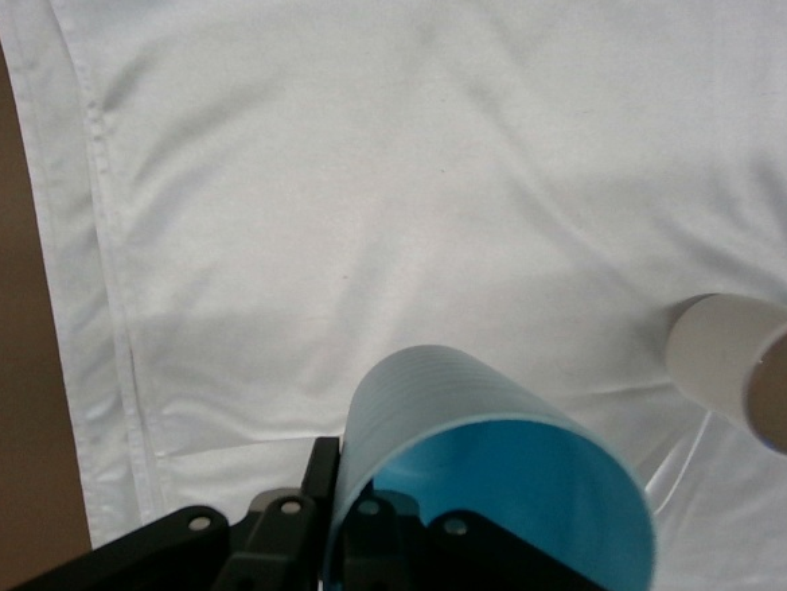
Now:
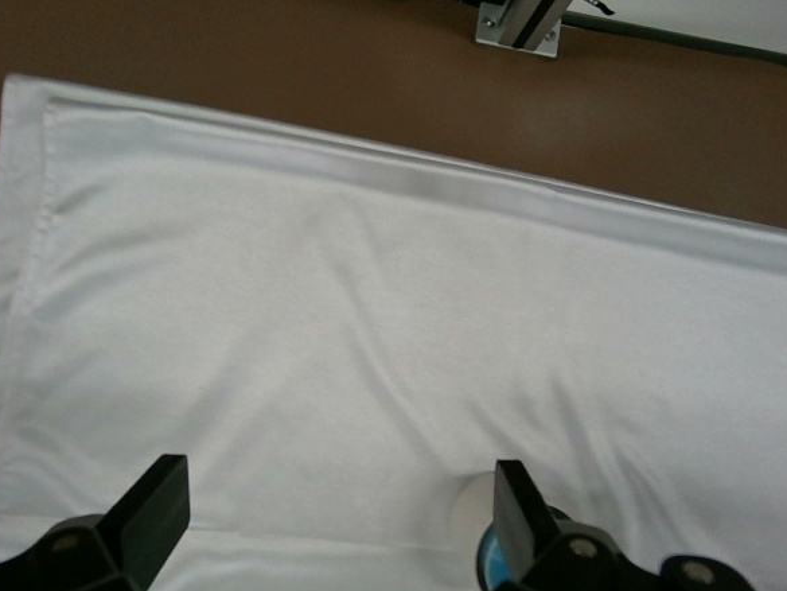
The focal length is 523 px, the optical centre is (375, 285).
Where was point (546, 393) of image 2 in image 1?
[753, 185]
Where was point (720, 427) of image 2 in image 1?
out of view
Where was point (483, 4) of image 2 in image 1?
out of view
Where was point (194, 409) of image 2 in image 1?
[343, 303]
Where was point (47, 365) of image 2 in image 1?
[164, 295]
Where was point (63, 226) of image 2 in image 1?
[121, 125]
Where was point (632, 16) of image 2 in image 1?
out of view
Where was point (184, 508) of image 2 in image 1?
on the gripper
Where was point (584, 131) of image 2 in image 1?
out of view
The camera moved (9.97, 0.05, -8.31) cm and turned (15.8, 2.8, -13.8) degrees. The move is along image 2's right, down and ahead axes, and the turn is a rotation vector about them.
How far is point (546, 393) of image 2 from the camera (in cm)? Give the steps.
In image 1: (753, 185)
Lens distortion: small
With the camera's turn undone = (753, 185) rotated by (-15.8, -2.8, 13.8) degrees = (714, 418)
Disparity in x = 714 - 546 = 168 px
Pixels from centre = 714 - 375 = 339 px
Depth = (focal length * move right - pixels from centre * move ahead) / disparity = (523 * 9.97 - 339 * (-8.31)) / 168 = (5214.31 - (-2817.09)) / 168 = 8031.4 / 168 = 47.8 cm
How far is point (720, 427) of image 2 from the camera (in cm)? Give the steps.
In image 1: out of view, so can't triangulate
Depth: about 48.0 cm
